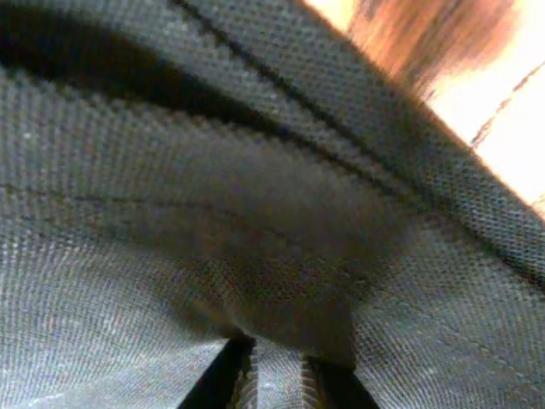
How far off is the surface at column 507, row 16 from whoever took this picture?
Maybe 0.043 m.

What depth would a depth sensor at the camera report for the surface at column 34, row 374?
About 0.096 m.

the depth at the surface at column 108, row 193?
The depth is 0.064 m.

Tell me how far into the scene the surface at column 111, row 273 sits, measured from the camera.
Its depth is about 0.075 m.

